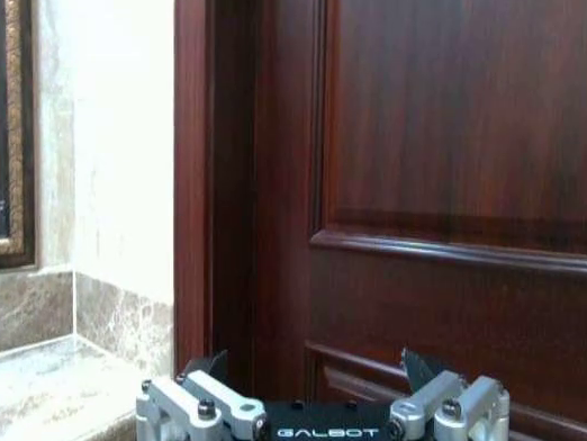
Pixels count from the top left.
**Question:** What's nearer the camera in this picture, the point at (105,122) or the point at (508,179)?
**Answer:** The point at (508,179).

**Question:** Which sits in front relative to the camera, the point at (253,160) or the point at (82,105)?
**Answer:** The point at (253,160).

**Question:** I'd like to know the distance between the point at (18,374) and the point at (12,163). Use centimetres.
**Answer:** 30.6 cm.

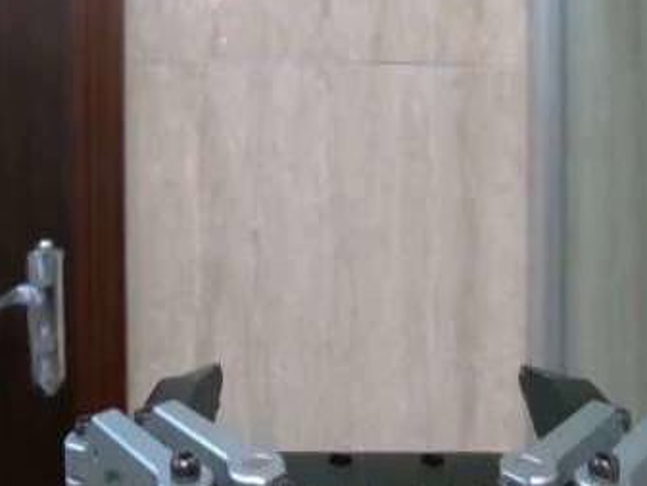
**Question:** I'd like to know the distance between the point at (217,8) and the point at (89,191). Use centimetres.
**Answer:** 22.0 cm.

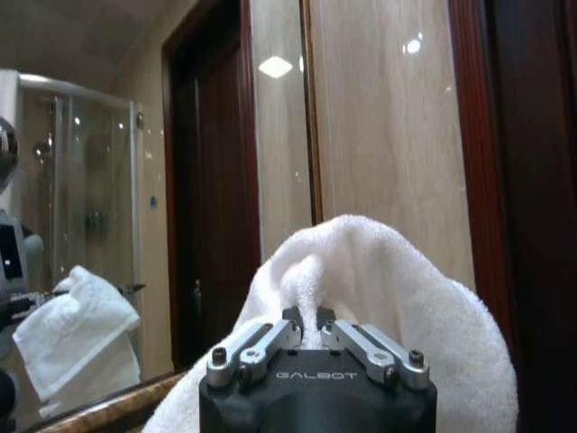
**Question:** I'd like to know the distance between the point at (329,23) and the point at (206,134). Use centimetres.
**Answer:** 80.2 cm.

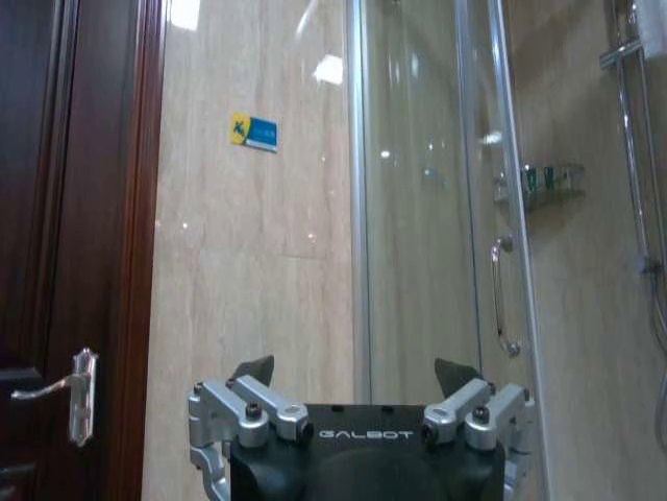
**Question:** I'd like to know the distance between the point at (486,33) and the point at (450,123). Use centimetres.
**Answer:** 15.0 cm.

